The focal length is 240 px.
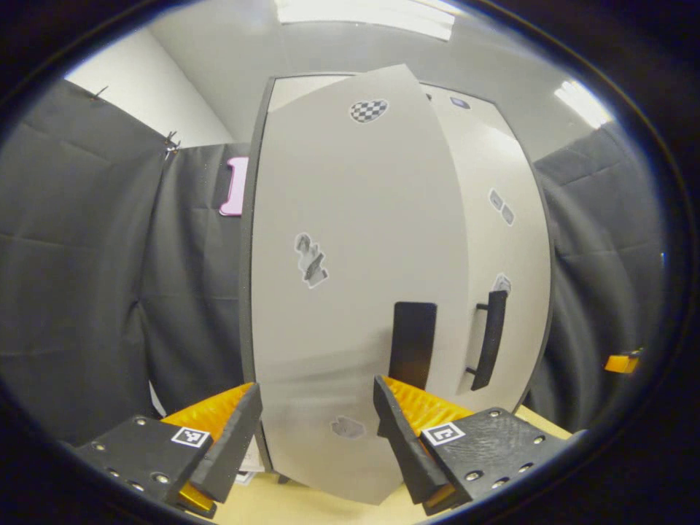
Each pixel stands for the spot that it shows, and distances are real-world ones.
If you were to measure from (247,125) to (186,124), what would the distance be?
0.92 m

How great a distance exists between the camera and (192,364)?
2.228 ft

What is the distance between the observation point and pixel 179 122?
1.10 metres

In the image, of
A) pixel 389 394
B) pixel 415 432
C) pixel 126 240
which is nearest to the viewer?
pixel 415 432

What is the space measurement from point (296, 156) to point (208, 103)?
7.682 ft

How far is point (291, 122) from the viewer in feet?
1.00

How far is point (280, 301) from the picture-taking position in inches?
10.88

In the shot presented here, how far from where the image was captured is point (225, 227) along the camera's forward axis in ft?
2.75

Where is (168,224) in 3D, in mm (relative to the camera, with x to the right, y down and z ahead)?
(-755, -191, 752)

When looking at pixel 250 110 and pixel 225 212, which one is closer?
pixel 225 212

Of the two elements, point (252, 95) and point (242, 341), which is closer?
point (242, 341)

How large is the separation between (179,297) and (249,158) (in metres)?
0.72

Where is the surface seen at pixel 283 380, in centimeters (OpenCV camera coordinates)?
(-8.2, 18.0, 26.4)

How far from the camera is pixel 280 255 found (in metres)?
0.28

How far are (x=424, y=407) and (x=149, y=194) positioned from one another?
1.21m

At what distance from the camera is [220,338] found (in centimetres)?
74.7

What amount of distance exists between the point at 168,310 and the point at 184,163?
0.80m

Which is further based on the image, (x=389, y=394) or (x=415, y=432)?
(x=389, y=394)

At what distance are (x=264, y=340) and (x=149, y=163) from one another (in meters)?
1.14

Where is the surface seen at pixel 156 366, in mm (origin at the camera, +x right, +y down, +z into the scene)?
(-756, 486, 605)

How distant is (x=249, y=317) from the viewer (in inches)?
11.70

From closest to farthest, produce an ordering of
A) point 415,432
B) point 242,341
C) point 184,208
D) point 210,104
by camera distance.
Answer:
point 415,432 → point 242,341 → point 184,208 → point 210,104

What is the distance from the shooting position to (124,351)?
19.03 inches
